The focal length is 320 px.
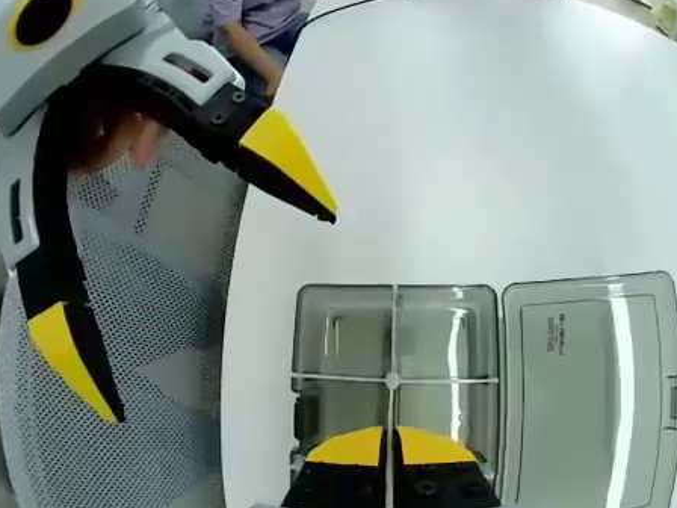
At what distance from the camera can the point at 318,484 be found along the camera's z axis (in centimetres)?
6.4

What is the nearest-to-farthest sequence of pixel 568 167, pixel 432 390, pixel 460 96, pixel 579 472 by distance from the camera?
pixel 579 472
pixel 432 390
pixel 568 167
pixel 460 96

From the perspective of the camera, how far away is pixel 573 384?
13.3cm

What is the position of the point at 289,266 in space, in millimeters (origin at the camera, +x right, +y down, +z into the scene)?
(-38, 10, 248)

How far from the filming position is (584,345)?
0.138m

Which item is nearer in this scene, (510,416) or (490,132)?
(510,416)

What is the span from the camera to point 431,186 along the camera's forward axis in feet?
0.812

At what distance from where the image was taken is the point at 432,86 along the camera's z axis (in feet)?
0.956

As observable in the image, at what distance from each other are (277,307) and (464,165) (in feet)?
0.631

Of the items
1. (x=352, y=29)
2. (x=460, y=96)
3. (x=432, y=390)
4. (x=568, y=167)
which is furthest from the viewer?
(x=352, y=29)

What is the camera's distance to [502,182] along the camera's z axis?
0.775 ft

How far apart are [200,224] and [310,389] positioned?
17.3 cm

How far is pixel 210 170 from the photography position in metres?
0.268

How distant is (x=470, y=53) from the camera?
12.05 inches

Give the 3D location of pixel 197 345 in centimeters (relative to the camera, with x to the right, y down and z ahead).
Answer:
(-12.5, 7.6, 25.1)

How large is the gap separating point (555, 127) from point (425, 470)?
1.057 feet

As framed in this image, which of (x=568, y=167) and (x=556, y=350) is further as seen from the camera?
(x=568, y=167)

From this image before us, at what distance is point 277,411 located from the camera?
0.686 feet

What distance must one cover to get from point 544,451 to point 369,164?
252mm

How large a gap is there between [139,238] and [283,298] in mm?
129

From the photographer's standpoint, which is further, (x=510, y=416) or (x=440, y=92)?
(x=440, y=92)

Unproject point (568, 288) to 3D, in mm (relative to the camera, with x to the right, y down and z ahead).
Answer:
(132, 17, 148)

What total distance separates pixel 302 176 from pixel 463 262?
15.1 cm
